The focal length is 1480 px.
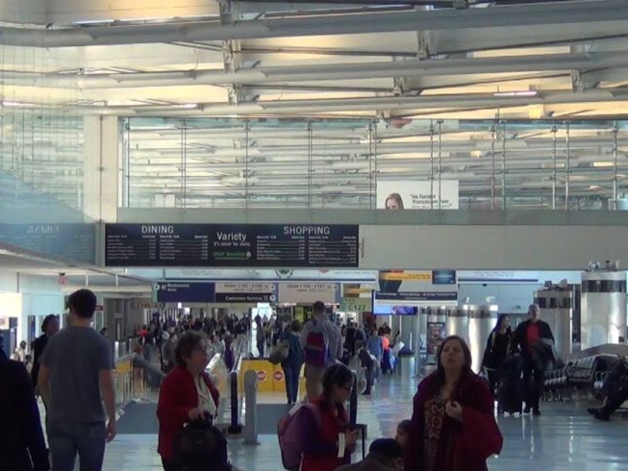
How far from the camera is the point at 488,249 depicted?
3137 cm

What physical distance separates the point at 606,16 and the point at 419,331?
3717 centimetres

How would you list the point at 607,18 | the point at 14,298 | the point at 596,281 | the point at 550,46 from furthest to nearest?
the point at 14,298 > the point at 596,281 > the point at 550,46 > the point at 607,18

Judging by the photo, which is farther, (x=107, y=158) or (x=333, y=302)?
(x=333, y=302)

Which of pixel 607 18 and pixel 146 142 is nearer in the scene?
pixel 607 18

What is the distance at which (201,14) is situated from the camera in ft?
69.1

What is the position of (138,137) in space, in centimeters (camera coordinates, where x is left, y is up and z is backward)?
(399, 221, -3360)

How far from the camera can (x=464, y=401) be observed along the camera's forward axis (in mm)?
6915

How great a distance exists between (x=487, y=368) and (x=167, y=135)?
575 inches

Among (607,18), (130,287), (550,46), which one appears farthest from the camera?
(130,287)

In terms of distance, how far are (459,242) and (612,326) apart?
5.33 m

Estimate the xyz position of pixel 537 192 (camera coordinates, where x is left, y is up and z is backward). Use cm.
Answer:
(-520, 100, -3430)

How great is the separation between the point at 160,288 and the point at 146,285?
27.2 feet

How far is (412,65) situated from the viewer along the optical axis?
24.9 meters

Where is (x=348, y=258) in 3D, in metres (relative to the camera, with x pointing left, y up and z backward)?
(-0.74, -0.49, -31.70)

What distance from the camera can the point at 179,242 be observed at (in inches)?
1251

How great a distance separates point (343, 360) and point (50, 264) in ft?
32.6

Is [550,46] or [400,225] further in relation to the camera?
[400,225]

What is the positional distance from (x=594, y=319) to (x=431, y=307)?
1889 centimetres

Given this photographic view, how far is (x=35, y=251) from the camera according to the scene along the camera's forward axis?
22482 millimetres

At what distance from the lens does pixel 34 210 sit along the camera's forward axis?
73.6 ft

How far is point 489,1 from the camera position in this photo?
1894cm

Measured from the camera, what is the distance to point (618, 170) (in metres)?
36.5
